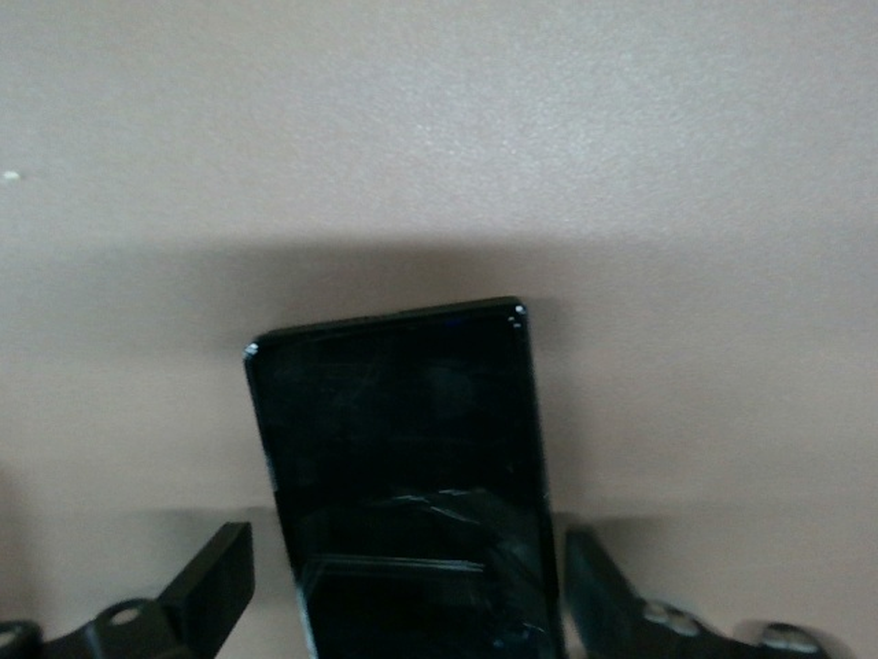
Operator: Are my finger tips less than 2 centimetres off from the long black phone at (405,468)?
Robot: No
